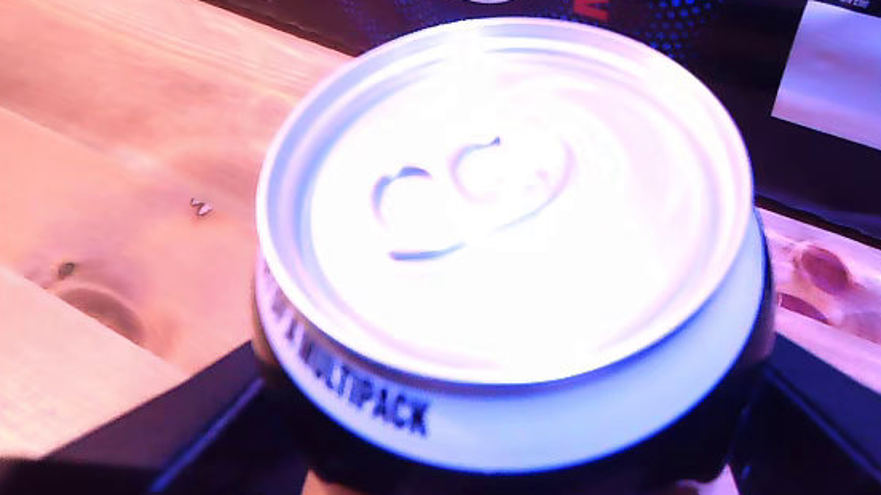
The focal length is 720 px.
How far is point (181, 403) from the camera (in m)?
0.090
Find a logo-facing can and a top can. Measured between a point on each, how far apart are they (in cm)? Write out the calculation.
Logo-facing can: pixel (516, 304), depth ≈ 7.0 cm
Top can: pixel (505, 200), depth ≈ 8.0 cm
Offset in the image plane ≈ 1.0 cm
Depth offset = 8.0 − 7.0 = 1.0 cm
Distance = √(offset in the image plane² + depth offset²) = √(1.0² + 1.0²) = 1.4 cm
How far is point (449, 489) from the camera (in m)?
0.068
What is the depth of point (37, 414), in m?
0.183
